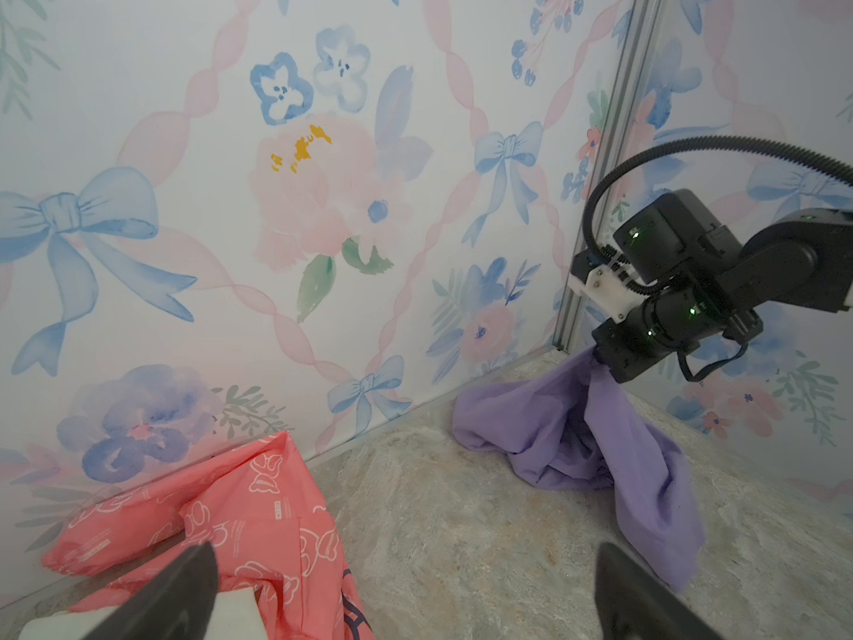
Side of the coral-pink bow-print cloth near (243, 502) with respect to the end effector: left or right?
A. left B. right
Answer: A.
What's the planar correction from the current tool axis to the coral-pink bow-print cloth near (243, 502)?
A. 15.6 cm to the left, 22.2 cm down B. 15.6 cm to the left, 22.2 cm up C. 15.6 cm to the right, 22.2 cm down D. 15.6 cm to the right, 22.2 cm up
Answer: A.
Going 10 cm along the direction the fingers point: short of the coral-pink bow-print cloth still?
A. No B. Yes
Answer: B.
